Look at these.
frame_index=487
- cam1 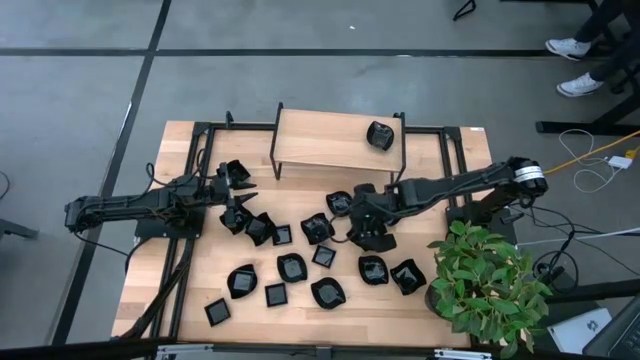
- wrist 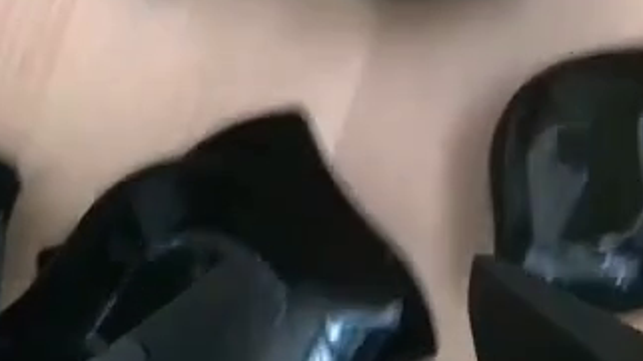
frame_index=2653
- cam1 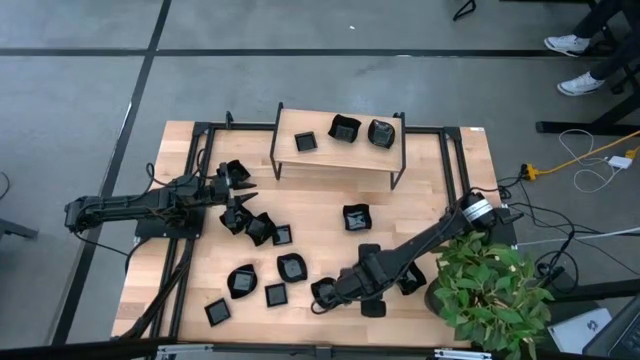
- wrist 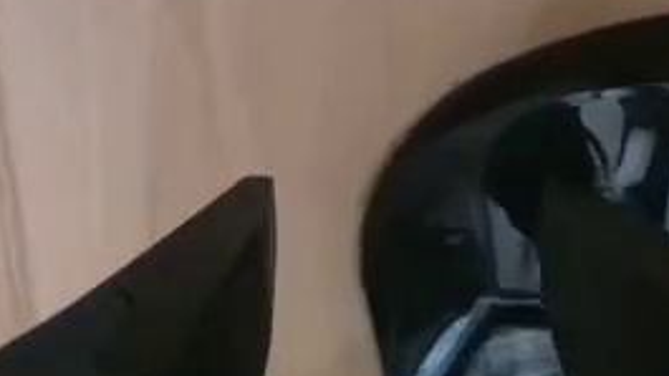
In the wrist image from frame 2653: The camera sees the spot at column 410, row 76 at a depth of 0.143 meters.
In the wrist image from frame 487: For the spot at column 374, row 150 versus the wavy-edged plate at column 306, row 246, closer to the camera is the wavy-edged plate at column 306, row 246.
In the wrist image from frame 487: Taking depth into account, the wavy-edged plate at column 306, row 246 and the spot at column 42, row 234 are 0.085 meters apart.
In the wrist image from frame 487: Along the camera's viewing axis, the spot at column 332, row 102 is 0.218 meters out.
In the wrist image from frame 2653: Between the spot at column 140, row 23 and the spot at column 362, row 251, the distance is 0.054 meters.
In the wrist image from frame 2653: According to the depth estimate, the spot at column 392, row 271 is 0.133 meters from the camera.
